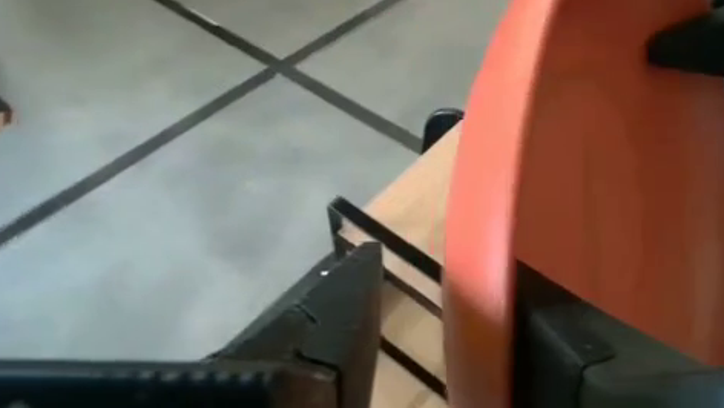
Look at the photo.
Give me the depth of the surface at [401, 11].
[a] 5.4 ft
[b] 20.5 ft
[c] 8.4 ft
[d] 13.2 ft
[c] 8.4 ft
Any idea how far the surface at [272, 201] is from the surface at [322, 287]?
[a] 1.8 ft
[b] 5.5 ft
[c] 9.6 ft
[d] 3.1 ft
[b] 5.5 ft
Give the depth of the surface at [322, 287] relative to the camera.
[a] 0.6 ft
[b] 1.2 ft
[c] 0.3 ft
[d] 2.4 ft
[c] 0.3 ft
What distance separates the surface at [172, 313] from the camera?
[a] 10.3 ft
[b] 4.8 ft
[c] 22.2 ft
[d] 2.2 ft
[b] 4.8 ft
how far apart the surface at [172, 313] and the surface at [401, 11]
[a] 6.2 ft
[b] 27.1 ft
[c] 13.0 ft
[a] 6.2 ft
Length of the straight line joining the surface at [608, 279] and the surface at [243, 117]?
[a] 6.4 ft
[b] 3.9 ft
[a] 6.4 ft
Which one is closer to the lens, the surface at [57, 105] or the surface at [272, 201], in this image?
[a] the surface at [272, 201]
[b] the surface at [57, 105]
[a] the surface at [272, 201]
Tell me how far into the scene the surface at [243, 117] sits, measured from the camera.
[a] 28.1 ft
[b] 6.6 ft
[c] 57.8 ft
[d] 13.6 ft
[b] 6.6 ft
